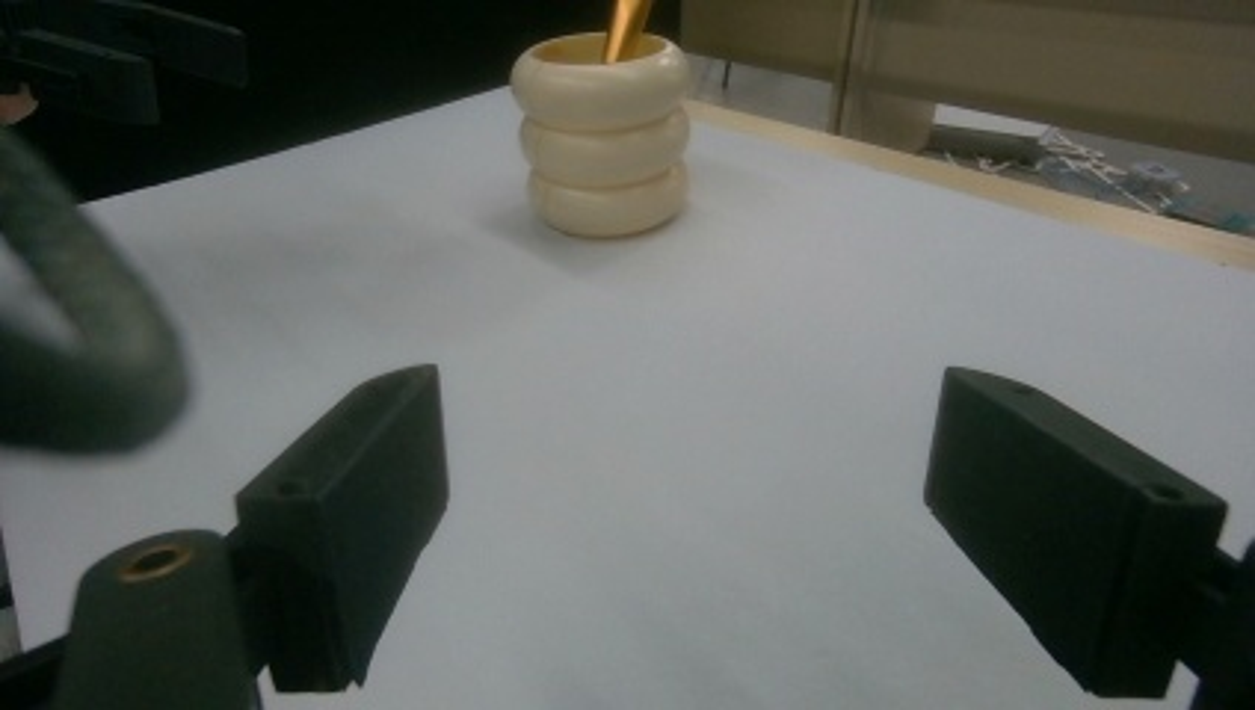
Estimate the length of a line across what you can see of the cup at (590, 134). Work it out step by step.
Actual size ≈ 9.7 cm
Endpoints: (522, 134), (688, 134)
Size in pixels = 688 − 522 = 166 px
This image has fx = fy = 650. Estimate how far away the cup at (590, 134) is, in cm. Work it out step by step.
Distance from the camera = focal length × actual size / size in pixels = 650 × 9.7 / 166 = 38.0 cm
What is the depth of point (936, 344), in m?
0.30
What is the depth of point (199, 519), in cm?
23.7
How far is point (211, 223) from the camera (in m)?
0.43
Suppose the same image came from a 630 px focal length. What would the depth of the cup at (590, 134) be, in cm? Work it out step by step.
Distance from the camera = focal length × actual size / size in pixels = 630 × 9.7 / 166 = 36.8 cm
